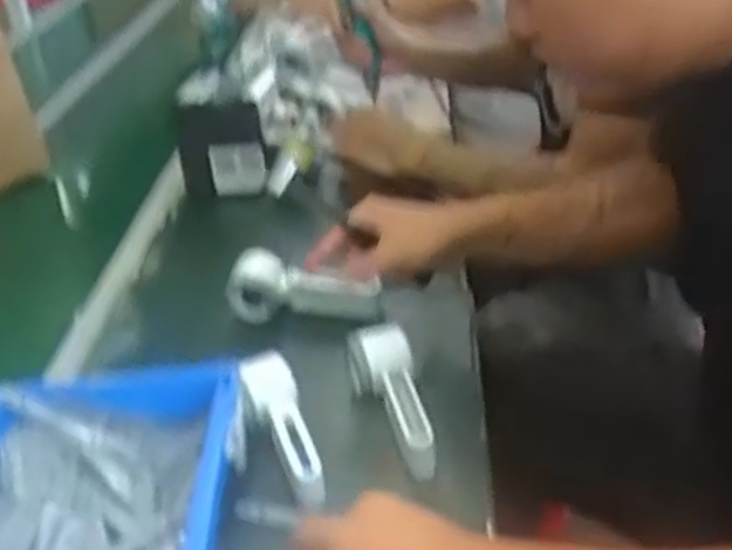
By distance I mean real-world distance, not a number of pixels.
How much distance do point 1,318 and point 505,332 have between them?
676 millimetres

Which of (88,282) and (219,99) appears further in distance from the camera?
(88,282)

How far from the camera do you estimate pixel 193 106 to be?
123.5 cm

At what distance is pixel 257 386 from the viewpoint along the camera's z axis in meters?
0.798

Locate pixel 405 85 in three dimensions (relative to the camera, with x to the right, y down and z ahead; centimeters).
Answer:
(6.8, -32.3, 159.2)

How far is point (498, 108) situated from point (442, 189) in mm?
738

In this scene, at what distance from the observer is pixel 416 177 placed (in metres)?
1.189

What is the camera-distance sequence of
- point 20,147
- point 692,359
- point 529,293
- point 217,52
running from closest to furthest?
point 692,359 → point 529,293 → point 20,147 → point 217,52

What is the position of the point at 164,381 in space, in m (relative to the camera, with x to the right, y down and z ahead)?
(-0.174, 0.092, 0.808)

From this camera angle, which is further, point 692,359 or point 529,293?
point 529,293

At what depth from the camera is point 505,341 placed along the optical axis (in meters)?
1.263

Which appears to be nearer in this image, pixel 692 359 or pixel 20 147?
pixel 692 359

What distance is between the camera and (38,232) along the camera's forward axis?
4.342ft

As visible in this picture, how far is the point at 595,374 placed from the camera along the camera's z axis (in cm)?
103.6

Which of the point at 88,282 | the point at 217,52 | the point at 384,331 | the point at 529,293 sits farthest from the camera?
the point at 217,52

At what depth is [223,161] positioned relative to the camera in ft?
4.182

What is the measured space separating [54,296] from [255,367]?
617 millimetres

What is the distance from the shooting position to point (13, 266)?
4.219 ft

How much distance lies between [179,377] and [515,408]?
0.421 metres

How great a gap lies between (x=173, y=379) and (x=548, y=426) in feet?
1.512

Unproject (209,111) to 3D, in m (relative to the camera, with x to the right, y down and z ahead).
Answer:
(-0.208, -0.216, 1.241)

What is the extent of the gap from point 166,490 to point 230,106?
26.11 inches

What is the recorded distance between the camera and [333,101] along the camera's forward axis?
1.502 meters
